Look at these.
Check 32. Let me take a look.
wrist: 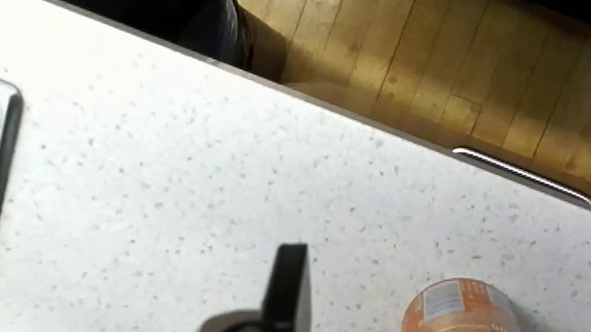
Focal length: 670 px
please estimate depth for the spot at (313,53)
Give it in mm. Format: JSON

{"estimate_mm": 1099}

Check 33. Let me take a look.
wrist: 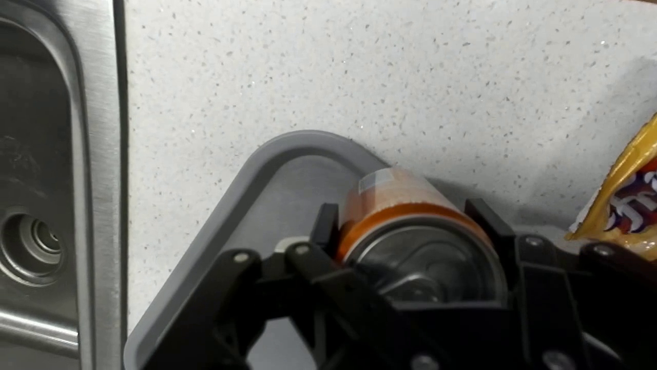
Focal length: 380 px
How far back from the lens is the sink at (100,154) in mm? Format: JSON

{"estimate_mm": 277}

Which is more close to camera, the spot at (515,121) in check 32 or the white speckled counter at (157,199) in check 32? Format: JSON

{"estimate": "white speckled counter at (157,199) in check 32"}

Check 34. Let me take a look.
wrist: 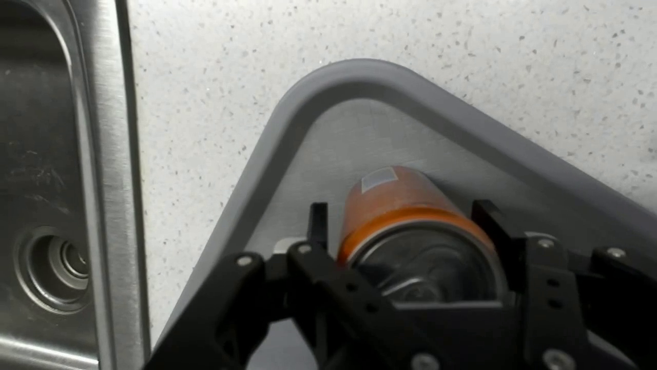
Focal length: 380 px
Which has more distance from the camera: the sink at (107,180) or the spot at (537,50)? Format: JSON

{"estimate": "sink at (107,180)"}

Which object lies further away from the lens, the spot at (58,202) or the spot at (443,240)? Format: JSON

{"estimate": "spot at (58,202)"}

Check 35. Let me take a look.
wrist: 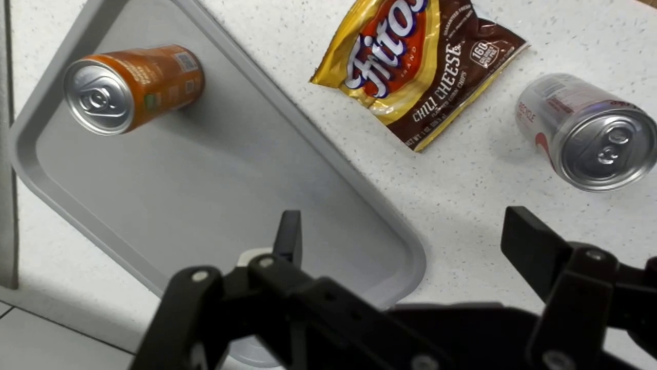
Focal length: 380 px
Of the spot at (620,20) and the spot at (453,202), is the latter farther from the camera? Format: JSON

{"estimate": true}

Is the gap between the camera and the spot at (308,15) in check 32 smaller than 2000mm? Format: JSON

{"estimate": true}

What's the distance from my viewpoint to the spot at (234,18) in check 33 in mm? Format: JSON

{"estimate_mm": 243}

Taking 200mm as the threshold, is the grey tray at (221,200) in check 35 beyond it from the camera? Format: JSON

{"estimate": true}

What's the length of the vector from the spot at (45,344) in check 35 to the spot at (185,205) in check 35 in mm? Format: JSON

{"estimate_mm": 310}

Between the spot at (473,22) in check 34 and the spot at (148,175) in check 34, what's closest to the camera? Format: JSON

{"estimate": "spot at (473,22) in check 34"}

